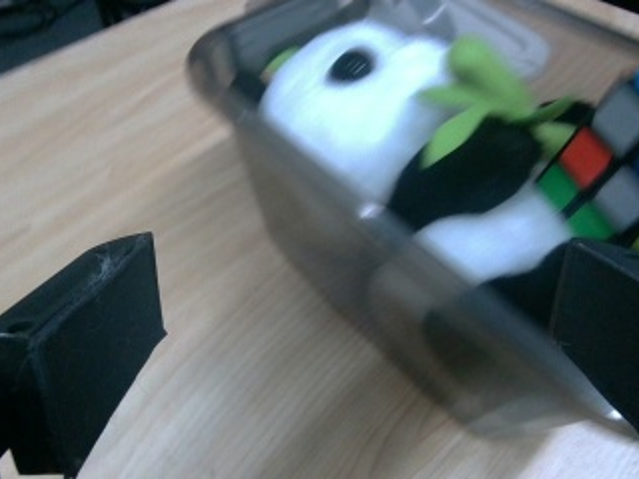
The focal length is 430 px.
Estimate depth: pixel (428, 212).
16.2 centimeters
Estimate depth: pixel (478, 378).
16.7 centimeters
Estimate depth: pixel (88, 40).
43.1 centimeters
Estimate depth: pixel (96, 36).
43.6 centimeters
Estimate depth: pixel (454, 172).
15.7 centimeters
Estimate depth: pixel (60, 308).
6.4 centimeters
